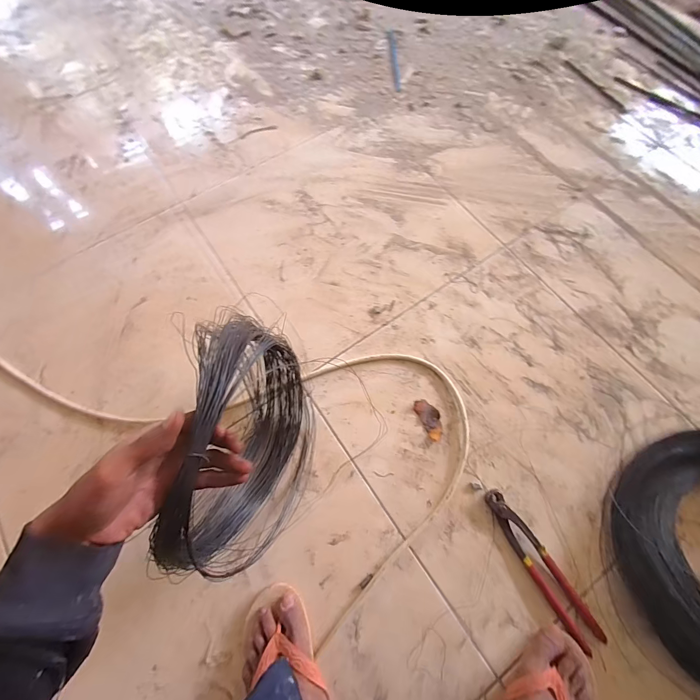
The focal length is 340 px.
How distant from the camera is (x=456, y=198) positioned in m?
0.718

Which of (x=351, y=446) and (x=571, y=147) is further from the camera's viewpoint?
(x=571, y=147)

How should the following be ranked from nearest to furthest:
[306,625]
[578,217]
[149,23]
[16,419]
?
[306,625], [16,419], [578,217], [149,23]

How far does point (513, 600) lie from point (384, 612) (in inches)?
7.23

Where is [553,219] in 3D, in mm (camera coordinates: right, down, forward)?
(417, -267, 689)

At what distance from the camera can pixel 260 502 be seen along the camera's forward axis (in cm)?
50.0

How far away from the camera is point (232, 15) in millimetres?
934

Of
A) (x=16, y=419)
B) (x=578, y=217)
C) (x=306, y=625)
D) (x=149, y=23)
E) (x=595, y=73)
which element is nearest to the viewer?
(x=306, y=625)

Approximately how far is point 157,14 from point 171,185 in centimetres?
65.0

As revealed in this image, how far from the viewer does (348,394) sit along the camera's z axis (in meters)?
0.586

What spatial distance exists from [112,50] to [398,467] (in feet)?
4.289

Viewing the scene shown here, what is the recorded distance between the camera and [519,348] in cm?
60.2

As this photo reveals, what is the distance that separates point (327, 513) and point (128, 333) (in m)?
0.487

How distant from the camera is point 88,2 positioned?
3.270ft

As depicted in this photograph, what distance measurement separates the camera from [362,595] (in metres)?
0.474

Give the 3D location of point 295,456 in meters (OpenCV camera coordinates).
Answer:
(-0.089, 0.173, 0.543)

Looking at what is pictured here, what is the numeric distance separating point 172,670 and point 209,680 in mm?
53

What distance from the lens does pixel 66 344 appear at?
620 mm

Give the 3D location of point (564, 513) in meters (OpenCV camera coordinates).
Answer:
(0.329, 0.250, 0.513)

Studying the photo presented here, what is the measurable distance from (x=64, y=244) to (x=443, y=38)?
1.041 m

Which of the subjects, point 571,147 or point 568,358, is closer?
point 568,358

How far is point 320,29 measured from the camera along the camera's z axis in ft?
2.982
